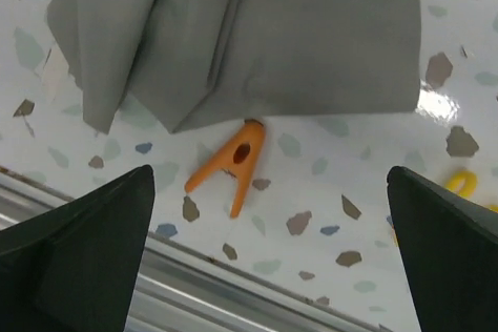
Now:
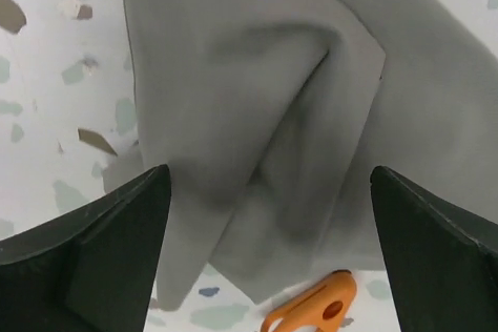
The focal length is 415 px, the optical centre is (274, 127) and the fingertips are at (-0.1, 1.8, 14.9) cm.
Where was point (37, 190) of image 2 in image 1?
[1, 38]
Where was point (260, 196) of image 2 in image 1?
[164, 17]
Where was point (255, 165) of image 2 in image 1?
out of view
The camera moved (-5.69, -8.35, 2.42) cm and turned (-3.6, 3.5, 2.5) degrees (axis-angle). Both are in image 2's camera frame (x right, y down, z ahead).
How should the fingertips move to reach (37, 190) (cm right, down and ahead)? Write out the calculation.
Same point in image 1: (1, 38)
Lens distortion: small
Corrected for the turn = (1, 38) rotated by (3.6, -3.5, -2.5) degrees = (-46, 19)
Parallax in y = 19 − 190 = -171 px
Pixels from centre = 19 − 127 = -108 px
Depth = (focal length × move down − pixels from centre × move ahead) / parallax = (415 × (-8.35) − (-108) × 2.42) / (-171) = (-3465.25 − (-261.36)) / (-171) = -3203.89 / (-171) = 18.7 cm
Right of the camera ≈ -10.8 cm
Down from the camera ≈ 2.9 cm
From the fingertips = (right, down, depth) − fingertips = (-10.8, 2.9, 18.7) − (-0.1, 1.8, 14.9) = (-10.7, 1.1, 3.8) cm
Would closing now pinch that exact spot? no
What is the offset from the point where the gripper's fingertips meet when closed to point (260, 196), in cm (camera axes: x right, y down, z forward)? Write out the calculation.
Same point in image 1: (164, 17)
Lens distortion: small
Corrected for the turn = (164, 17) rotated by (3.6, -3.5, -2.5) degrees = (129, -8)
Parallax in y = -8 − 196 = -204 px
Pixels from centre = -8 − 127 = -135 px
Depth = (focal length × move down − pixels from centre × move ahead) / parallax = (415 × (-8.35) − (-135) × 2.42) / (-204) = (-3465.25 − (-326.7)) / (-204) = -3138.55 / (-204) = 15.4 cm
Right of the camera = (x − centre x) × depth / focal length = (260 − 274) × 15.4 / 415 = -0.5 cm
Down from the camera = (y − centre y) × depth / focal length = (196 − 127) × 15.4 / 415 = 2.6 cm
From the fingertips = (right, down, depth) − fingertips = (-0.5, 2.6, 15.4) − (-0.1, 1.8, 14.9) = (-0.4, 0.8, 0.5) cm
Would closing now pinch that exact spot? yes
